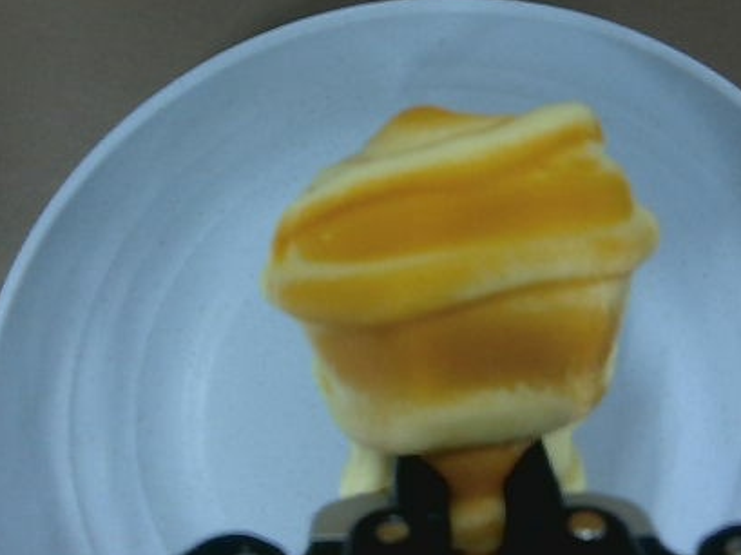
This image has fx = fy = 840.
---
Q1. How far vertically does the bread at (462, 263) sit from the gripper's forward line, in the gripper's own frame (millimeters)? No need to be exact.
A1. Up 46 mm

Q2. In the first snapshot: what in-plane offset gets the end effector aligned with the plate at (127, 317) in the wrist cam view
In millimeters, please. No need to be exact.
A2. Left 74 mm, up 17 mm

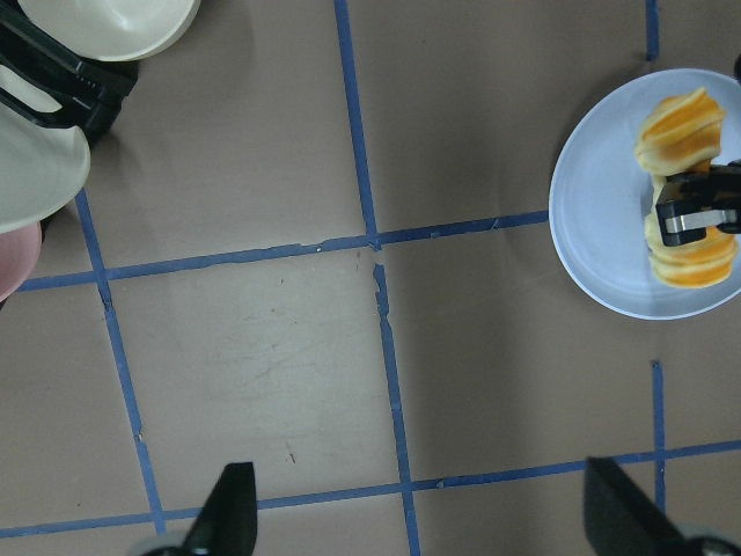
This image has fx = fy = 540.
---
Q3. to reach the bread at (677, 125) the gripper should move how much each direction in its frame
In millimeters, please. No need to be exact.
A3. Right 195 mm, up 139 mm, forward 227 mm

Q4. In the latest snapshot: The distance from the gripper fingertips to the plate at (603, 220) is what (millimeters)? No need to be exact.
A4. 364 mm

